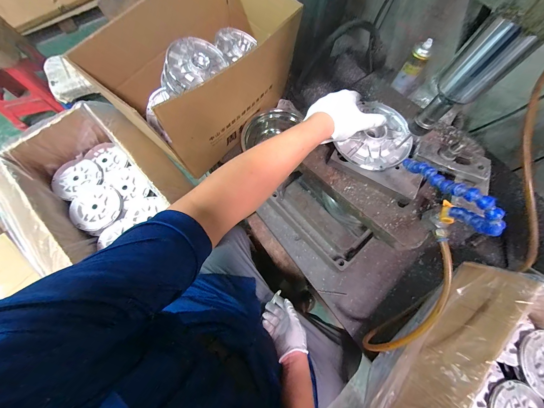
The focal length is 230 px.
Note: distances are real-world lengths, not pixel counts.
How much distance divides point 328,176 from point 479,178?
23.3cm

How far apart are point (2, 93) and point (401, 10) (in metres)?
2.099

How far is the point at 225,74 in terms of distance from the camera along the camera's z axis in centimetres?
49.0

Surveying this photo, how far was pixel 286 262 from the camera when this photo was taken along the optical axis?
3.464 ft

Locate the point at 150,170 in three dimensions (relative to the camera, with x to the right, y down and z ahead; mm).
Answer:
(-426, -117, 819)

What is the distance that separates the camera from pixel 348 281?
656 millimetres

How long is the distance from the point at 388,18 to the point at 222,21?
718 millimetres

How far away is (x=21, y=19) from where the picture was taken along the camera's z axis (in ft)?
4.772

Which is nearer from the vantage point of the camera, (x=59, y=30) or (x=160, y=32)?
(x=160, y=32)

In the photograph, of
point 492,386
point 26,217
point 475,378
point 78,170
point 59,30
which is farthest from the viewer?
point 59,30

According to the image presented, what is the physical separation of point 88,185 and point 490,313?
3.491ft

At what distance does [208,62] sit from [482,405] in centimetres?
94.5

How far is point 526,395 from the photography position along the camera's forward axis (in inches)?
19.30

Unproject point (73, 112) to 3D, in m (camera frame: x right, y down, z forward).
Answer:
(-0.572, -0.264, 0.671)

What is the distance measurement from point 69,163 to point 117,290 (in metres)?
0.738

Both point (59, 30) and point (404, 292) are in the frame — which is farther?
point (59, 30)

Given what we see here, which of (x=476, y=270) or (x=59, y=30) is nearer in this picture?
(x=476, y=270)

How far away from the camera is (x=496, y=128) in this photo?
89.7cm

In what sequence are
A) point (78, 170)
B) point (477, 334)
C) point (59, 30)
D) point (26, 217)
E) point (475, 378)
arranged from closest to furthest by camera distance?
point (475, 378) → point (477, 334) → point (26, 217) → point (78, 170) → point (59, 30)

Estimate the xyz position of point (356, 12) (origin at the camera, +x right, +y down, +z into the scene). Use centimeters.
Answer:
(36.1, -81.7, 99.3)

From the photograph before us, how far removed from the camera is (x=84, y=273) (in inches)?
8.39

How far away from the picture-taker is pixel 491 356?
42.0cm

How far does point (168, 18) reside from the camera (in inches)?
23.53
